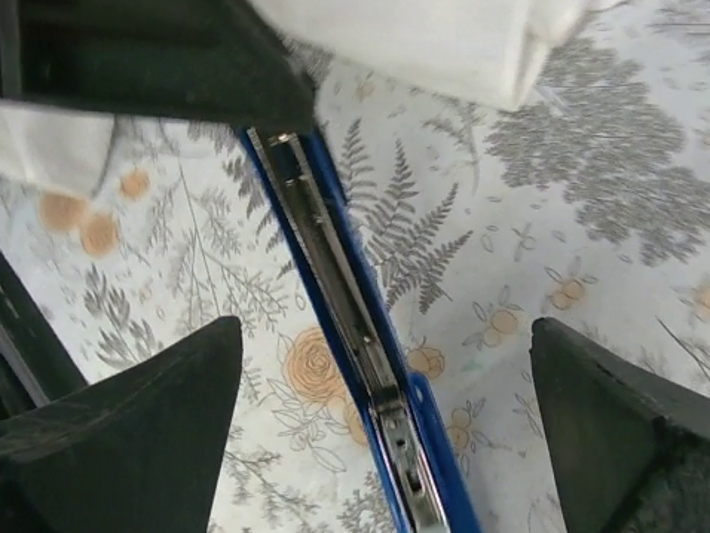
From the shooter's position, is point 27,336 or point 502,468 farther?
point 27,336

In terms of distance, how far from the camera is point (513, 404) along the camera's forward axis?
27.4cm

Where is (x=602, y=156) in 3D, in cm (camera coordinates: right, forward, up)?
(12.5, 28.5, 5.5)

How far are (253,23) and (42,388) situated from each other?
0.30 m

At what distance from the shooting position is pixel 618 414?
0.295 feet

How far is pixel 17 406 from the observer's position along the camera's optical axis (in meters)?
0.37

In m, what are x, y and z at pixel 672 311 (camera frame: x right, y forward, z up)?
(0.146, 0.259, -0.021)

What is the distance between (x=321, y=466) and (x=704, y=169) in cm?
23.9

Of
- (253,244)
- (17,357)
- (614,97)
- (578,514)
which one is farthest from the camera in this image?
(17,357)

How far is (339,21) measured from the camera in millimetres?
318

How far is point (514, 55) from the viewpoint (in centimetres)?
28.5

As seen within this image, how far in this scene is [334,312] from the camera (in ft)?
0.65

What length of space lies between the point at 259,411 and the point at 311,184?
0.17 metres

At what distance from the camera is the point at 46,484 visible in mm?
67

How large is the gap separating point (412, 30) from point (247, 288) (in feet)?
0.55

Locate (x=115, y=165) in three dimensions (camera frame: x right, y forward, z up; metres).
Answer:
(-0.157, 0.388, 0.066)

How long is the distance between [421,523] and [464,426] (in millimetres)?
72

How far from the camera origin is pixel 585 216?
0.28 meters

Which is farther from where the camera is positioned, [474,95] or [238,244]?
[238,244]

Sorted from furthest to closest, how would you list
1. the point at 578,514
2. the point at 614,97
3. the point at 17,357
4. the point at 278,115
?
the point at 17,357, the point at 614,97, the point at 278,115, the point at 578,514

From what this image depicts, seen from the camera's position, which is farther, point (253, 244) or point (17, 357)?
point (17, 357)

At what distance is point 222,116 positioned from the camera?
173mm

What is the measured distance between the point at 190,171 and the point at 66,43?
0.21m
